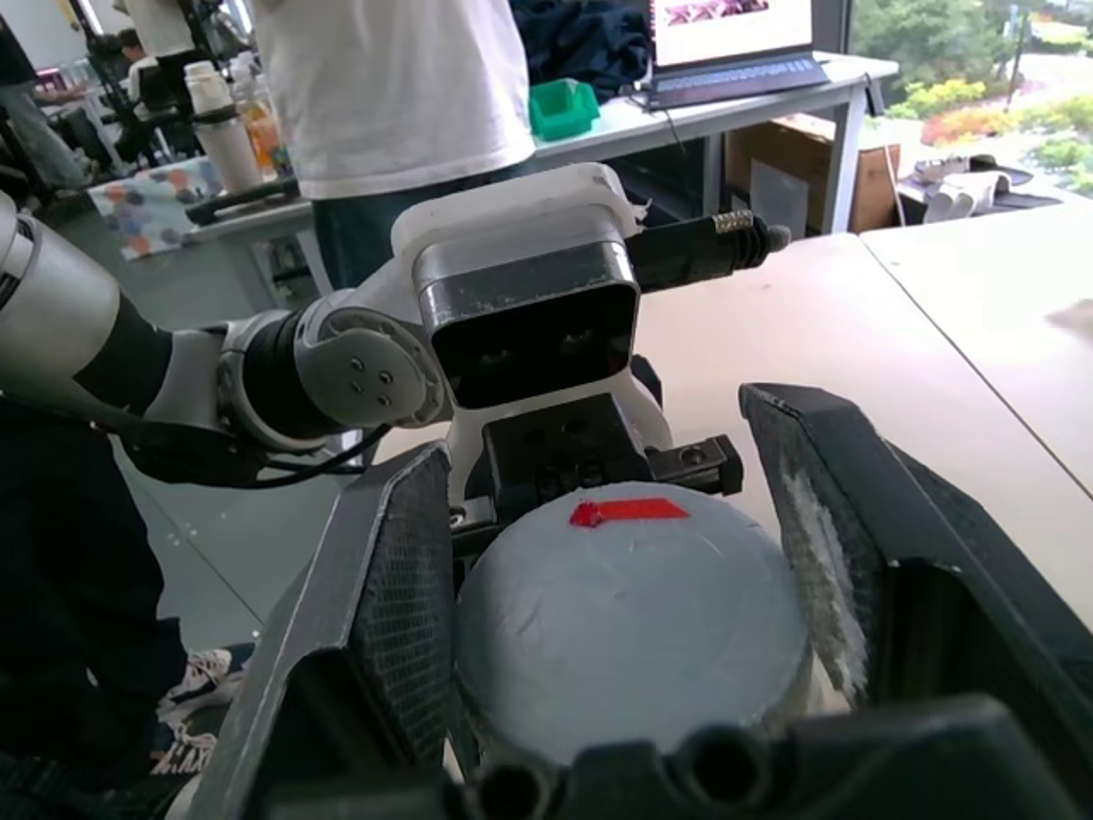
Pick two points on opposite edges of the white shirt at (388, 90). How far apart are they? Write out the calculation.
True size ~ 36.4 cm
Edge pixels: (273, 101), (527, 78)
Size in pixels = sqrt((527 - 273)**2 + (101 - 78)**2) = 255 px
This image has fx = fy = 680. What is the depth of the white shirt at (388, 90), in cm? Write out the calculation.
Distance from the camera = focal length * true size / size in pixels = 680 * 36.4 / 255 = 97.1 cm
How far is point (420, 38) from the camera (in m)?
0.906
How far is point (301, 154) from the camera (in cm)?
96.0
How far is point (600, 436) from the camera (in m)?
0.152
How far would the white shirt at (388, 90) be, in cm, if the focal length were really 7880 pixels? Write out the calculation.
Distance from the camera = focal length * true size / size in pixels = 7880 * 36.4 / 255 = 1124.8 cm
